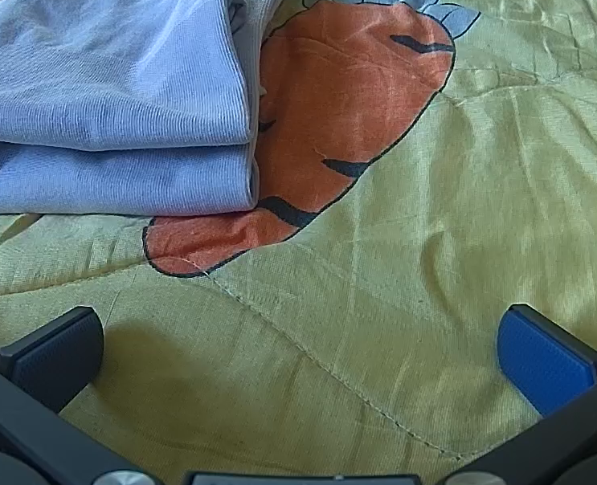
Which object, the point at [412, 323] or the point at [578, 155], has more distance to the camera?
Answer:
The point at [578, 155]
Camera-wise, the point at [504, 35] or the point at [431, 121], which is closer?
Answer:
The point at [431, 121]
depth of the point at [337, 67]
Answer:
24.5 cm
